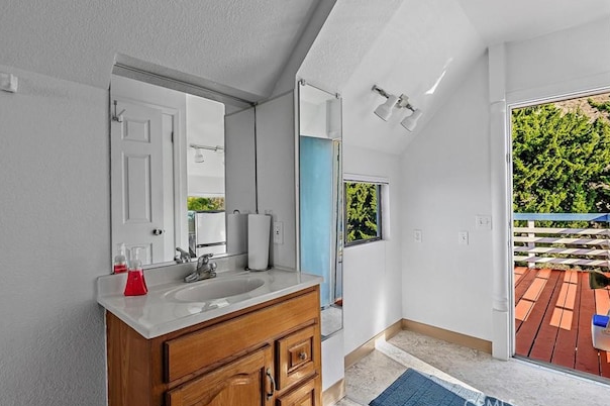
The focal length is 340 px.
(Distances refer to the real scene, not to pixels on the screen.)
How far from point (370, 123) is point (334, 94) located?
0.53 m

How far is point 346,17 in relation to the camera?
5.31ft

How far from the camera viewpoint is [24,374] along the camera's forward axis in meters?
1.15

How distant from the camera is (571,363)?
2.46 metres

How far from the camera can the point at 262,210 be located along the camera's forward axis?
6.37 ft

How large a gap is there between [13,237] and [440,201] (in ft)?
9.03

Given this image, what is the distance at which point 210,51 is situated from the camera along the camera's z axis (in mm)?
1490

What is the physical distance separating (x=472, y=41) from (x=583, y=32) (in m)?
0.69

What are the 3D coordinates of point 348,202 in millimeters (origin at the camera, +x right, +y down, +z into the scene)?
(347, -5, 2676)

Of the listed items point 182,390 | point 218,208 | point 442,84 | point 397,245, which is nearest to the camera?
point 182,390

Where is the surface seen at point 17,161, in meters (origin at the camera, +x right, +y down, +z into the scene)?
(-0.96, -0.14, 1.14)

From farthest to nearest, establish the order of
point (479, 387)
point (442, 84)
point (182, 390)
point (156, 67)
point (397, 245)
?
1. point (397, 245)
2. point (442, 84)
3. point (479, 387)
4. point (156, 67)
5. point (182, 390)

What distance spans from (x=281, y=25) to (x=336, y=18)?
266 mm

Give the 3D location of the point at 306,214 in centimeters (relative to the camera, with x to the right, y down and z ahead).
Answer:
(1, 6, 185)

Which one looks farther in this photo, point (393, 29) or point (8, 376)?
point (393, 29)

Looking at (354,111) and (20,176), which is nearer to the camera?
(20,176)

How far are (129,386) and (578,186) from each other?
3583 millimetres

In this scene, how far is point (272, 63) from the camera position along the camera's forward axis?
5.67ft

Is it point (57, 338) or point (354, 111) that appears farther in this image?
point (354, 111)

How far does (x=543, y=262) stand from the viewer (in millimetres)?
3306

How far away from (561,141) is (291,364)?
10.2ft

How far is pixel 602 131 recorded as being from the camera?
112 inches

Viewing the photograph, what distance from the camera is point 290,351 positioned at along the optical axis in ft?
4.77
